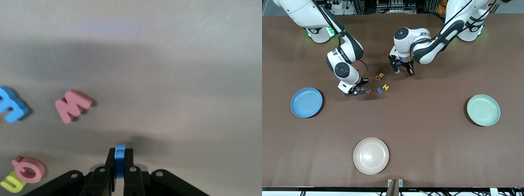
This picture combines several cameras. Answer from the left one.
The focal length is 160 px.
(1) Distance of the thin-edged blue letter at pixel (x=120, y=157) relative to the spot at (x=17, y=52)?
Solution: 5.4 inches
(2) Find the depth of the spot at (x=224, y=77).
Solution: 5.7 inches
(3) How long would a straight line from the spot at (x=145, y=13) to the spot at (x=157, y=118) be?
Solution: 3.8 inches
